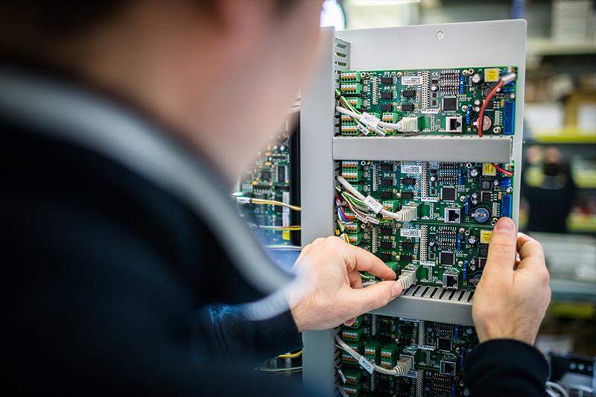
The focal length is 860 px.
[request] What depth would a depth sensor at the camera report for the green circuit board @ (x=430, y=99), in centimetres?
[reply] 82.4
[request] Less than 40 centimetres from the camera: is that where the gray metal enclosure @ (x=395, y=147) is? (Y/N)
[reply] N
[request] Estimate the distance between the camera and the white ethernet cable @ (x=398, y=126). Use centimetres.
[reply] 80.1
